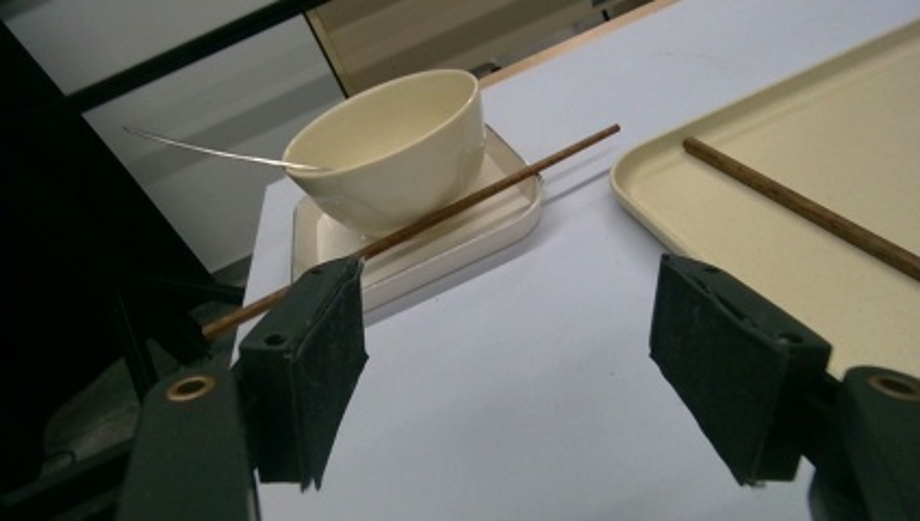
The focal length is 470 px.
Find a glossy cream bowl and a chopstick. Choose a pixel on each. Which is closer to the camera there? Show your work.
Glossy cream bowl: pixel (393, 181), depth ≈ 23.5 cm
Chopstick: pixel (832, 222), depth ≈ 18.5 cm
Depths: 18.5 < 23.5
Closer to the camera: chopstick
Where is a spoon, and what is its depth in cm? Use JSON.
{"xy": [298, 168], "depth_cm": 25.7}
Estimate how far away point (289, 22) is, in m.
1.238
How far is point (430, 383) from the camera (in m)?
0.202
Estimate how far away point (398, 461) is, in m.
0.180
